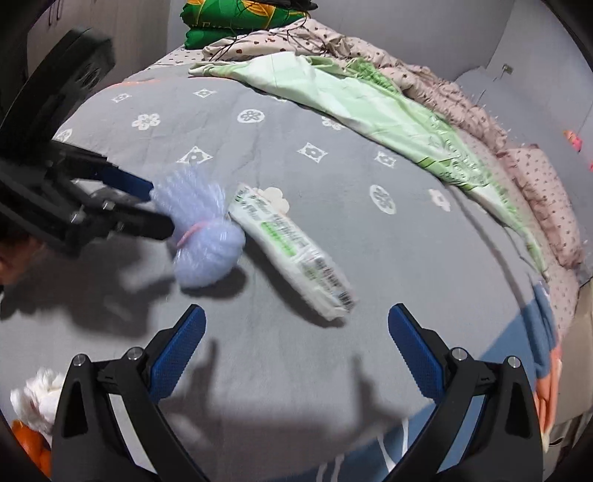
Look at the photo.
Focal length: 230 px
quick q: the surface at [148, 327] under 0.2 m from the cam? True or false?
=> true
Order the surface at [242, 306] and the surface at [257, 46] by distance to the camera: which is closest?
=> It's the surface at [242, 306].
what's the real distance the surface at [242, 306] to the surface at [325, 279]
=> I get 0.062 m.
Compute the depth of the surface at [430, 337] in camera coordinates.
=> That's 0.078 m.
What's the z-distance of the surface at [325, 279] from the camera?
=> Somewhere near 0.149 m.
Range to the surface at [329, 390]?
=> Estimated at 0.131 m.
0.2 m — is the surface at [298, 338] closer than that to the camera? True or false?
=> true
